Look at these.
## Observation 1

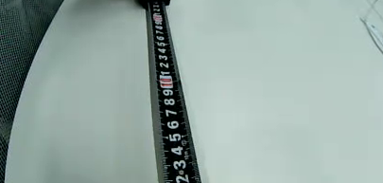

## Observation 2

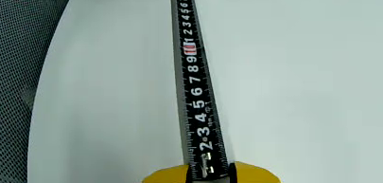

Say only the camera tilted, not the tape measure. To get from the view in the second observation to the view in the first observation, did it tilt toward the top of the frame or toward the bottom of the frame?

toward the top of the frame

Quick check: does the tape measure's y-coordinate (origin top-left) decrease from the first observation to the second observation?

yes

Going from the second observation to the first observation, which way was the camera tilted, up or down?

up

